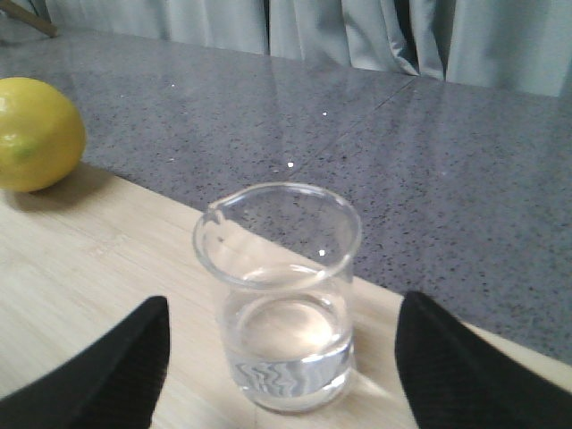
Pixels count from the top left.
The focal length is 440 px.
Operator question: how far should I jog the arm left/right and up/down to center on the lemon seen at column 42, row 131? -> 0.126 m left, 0.026 m up
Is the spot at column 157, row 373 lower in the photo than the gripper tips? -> yes
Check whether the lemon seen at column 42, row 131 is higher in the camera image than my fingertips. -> yes
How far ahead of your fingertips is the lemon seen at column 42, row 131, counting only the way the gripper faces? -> 0.130 m
